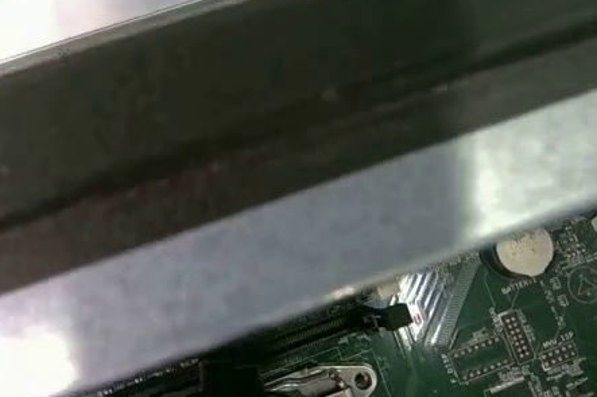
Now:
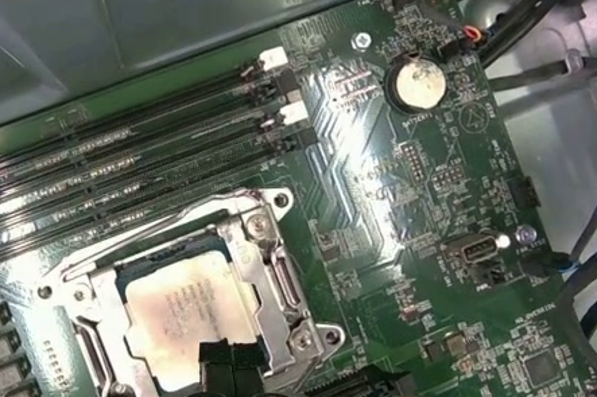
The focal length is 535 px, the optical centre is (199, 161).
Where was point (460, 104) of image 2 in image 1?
[568, 268]
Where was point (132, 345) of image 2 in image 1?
out of view
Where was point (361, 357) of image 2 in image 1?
out of view
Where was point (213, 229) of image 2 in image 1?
out of view
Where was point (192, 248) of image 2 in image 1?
out of view
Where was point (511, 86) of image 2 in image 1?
out of view
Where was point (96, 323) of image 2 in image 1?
out of view
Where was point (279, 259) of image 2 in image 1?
out of view
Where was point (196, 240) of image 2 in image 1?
out of view
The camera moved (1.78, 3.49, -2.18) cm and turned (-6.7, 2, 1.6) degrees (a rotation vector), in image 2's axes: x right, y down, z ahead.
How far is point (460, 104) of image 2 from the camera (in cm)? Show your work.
In image 1: (568, 268)
Lens distortion: small
Corrected for the turn = (568, 268) rotated by (6.7, -2, -1.6) degrees = (538, 193)
Disparity in y = 193 - 104 = 89 px
Pixels from centre = 193 - 161 = 32 px
Depth = (focal length * move down - pixels from centre * move ahead) / disparity = (535 * 3.49 - 32 * (-2.18)) / 89 = (1867.15 - (-69.76)) / 89 = 1936.91 / 89 = 21.8 cm
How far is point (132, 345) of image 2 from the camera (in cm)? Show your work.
In image 1: out of view, so can't triangulate
Depth by eye: about 19.5 cm
